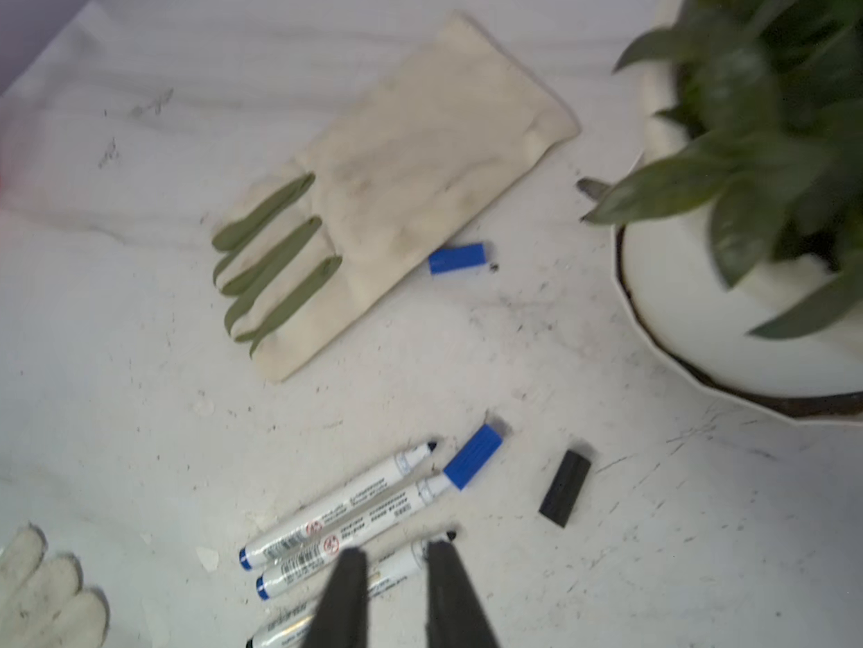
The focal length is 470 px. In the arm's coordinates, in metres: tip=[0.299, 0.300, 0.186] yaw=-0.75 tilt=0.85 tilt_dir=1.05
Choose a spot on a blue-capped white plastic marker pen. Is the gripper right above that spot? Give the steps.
Blue-capped white plastic marker pen: at (421, 495)
Spot straight below the gripper: (464, 517)
Offset right in the picture ≈ -0.022 m
Offset up in the picture ≈ 0.010 m
Picture right, in the arm's axes = (cos(yaw), sin(yaw)) = (cos(-0.75), sin(-0.75)) = (0.732, -0.682)
Picture up, in the arm's axes = (-sin(yaw), cos(yaw)) = (0.682, 0.732)
Move = offset right × picture right + offset up × picture up = -0.022 × (0.732, -0.682) + 0.010 × (0.682, 0.732) = (-0.009, 0.022) m
Goal = tip + move = (0.299, 0.300) + (-0.009, 0.022) = (0.290, 0.322) m
Distance to move = √((-0.009)² + 0.022²) = 0.024 m
Lined up (within 0.02 m)? 0.024 ≥ 0.02, so no
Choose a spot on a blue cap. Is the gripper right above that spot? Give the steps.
Blue cap: at (476, 451)
Spot straight below the gripper: (464, 517)
Offset right in the picture ≈ 0.009 m
Offset up in the picture ≈ 0.030 m
Picture right, in the arm's axes = (cos(yaw), sin(yaw)) = (cos(-0.75), sin(-0.75)) = (0.732, -0.682)
Picture up, in the arm's axes = (-sin(yaw), cos(yaw)) = (0.682, 0.732)
Move = offset right × picture right + offset up × picture up = 0.009 × (0.732, -0.682) + 0.030 × (0.682, 0.732) = (0.027, 0.016) m
Goal = tip + move = (0.299, 0.300) + (0.027, 0.016) = (0.326, 0.316) m
Distance to move = √(0.027² + 0.016²) = 0.031 m
Lined up (within 0.02 m)? 0.031 ≥ 0.02, so no
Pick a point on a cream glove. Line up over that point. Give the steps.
Cream glove: at (452, 128)
Spot straight below the gripper: (464, 517)
Offset right in the picture ≈ 0.006 m, ignoring height (the point only appears left of the landing spot because of the viewpoint)
Offset up in the picture ≈ 0.224 m
Picture right, in the arm's axes = (cos(yaw), sin(yaw)) = (cos(-0.75), sin(-0.75)) = (0.732, -0.682)
Picture up, in the arm's axes = (-sin(yaw), cos(yaw)) = (0.682, 0.732)
Move = offset right × picture right + offset up × picture up = 0.006 × (0.732, -0.682) + 0.224 × (0.682, 0.732) = (0.157, 0.160) m
Goal = tip + move = (0.299, 0.300) + (0.157, 0.160) = (0.456, 0.460) m
Distance to move = √(0.157² + 0.160²) = 0.224 m
Lined up already (within 0.02 m)? 0.224 ≥ 0.02, so no
